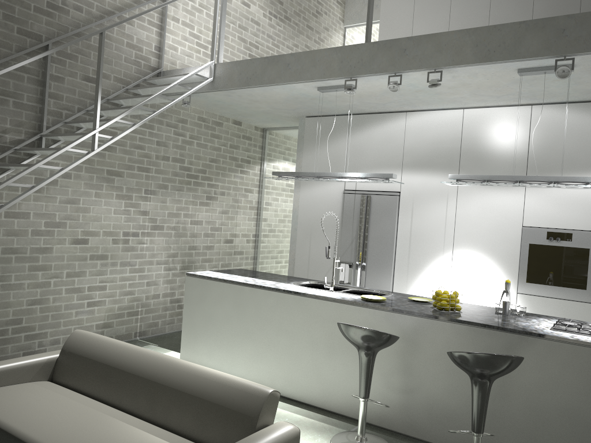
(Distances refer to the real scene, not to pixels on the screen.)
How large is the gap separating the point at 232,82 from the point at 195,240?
2.36 meters

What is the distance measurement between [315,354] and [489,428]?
1488mm

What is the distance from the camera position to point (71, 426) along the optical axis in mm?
2793

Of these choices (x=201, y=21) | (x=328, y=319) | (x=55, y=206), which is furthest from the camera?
(x=201, y=21)

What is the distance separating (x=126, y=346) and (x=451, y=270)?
3704 millimetres

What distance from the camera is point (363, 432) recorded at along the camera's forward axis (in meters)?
3.71

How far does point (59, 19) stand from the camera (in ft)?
17.0

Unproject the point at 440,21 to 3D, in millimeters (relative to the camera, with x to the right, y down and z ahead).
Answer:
(2286, -3158, 8060)

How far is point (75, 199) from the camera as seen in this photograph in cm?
546

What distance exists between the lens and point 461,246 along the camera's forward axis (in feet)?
18.6

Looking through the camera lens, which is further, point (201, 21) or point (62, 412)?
point (201, 21)

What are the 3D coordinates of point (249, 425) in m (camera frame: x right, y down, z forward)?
(-0.24, 1.07, 2.68)

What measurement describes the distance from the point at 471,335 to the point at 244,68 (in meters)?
3.57

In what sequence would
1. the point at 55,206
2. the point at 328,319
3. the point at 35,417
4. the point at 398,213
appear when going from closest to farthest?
the point at 35,417, the point at 328,319, the point at 55,206, the point at 398,213

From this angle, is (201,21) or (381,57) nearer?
(381,57)

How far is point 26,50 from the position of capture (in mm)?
4853

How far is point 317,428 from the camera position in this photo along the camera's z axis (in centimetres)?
402

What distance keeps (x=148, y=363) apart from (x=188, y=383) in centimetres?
37

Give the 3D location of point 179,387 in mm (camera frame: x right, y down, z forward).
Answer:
(-680, 971, 2995)

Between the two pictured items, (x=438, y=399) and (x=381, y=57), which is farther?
(x=381, y=57)

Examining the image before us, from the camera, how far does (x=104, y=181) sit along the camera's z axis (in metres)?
5.74

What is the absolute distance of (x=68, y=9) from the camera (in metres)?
5.25

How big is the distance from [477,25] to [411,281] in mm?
4299
